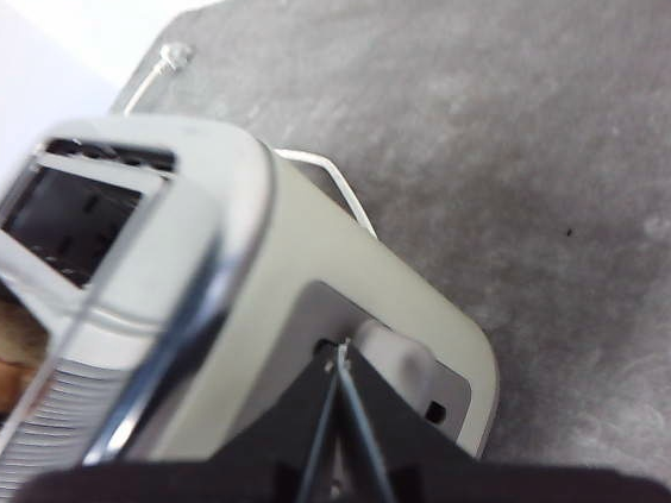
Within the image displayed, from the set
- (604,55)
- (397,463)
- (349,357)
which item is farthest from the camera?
(604,55)

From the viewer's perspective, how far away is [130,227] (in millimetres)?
166

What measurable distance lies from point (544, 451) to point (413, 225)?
6.24 inches

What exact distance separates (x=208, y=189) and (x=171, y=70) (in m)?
0.753

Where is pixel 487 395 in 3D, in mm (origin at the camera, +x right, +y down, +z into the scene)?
(65, 62, 229)

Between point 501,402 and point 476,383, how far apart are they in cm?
4.3

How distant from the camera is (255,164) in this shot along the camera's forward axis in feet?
0.503

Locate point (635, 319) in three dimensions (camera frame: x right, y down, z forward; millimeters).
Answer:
(132, 30, 237)

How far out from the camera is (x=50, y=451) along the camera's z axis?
0.435 feet

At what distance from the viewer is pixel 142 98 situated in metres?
0.863

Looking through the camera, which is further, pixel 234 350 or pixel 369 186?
pixel 369 186

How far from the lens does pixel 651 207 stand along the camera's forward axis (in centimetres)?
25.6

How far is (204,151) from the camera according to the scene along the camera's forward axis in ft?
0.538

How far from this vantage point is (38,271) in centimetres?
19.8

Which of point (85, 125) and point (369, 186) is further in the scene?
point (369, 186)

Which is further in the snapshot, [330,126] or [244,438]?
[330,126]

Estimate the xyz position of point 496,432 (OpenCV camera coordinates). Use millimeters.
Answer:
(75, 84, 250)

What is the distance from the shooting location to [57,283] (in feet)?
0.595

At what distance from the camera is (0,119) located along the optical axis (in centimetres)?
116.0

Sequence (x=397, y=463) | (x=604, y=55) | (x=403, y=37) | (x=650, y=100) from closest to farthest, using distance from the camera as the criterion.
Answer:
(x=397, y=463)
(x=650, y=100)
(x=604, y=55)
(x=403, y=37)

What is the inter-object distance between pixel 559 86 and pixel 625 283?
0.451ft

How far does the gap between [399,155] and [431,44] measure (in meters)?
0.105

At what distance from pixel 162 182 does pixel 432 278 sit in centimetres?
18.9
